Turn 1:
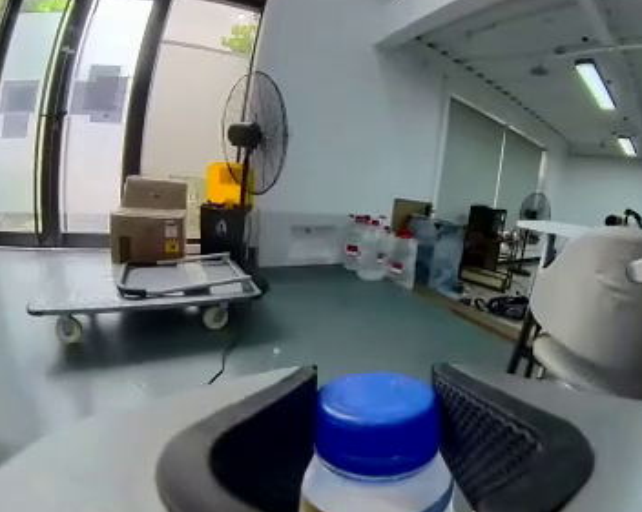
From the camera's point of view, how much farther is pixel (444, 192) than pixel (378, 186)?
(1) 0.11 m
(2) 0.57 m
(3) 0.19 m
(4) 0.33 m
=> (2) 0.57 m
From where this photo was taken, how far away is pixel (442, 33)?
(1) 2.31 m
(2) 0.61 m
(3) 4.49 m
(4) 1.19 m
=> (1) 2.31 m
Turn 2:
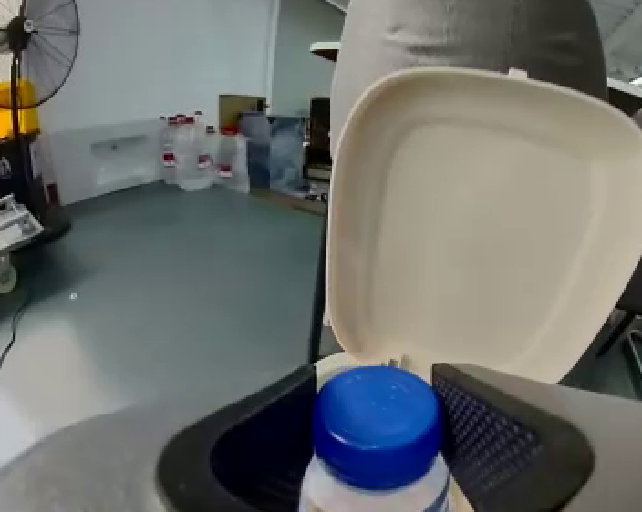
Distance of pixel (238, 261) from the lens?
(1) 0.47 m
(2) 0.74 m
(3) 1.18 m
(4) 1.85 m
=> (3) 1.18 m
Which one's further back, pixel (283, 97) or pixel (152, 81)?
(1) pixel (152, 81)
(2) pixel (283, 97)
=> (2) pixel (283, 97)
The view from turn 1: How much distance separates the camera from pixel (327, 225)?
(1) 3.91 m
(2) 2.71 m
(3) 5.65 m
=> (2) 2.71 m
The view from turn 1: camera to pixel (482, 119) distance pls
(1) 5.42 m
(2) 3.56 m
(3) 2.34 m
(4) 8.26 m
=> (2) 3.56 m
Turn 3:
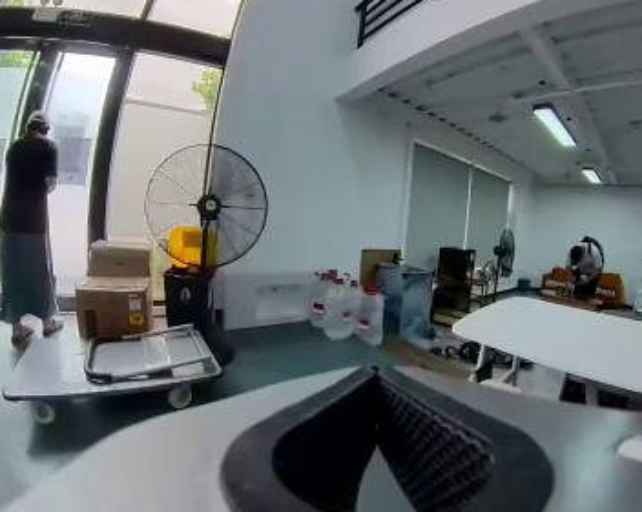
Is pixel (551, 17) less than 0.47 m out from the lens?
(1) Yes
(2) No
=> (2) No
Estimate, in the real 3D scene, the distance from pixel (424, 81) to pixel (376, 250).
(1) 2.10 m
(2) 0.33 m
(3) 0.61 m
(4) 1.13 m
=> (1) 2.10 m
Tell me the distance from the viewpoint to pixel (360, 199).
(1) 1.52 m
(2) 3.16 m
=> (2) 3.16 m
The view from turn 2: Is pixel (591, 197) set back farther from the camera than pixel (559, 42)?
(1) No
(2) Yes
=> (1) No
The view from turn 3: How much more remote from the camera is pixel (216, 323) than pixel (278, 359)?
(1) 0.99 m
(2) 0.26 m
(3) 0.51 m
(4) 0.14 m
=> (3) 0.51 m
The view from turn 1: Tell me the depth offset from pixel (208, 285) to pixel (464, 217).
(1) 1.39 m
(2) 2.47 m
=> (2) 2.47 m
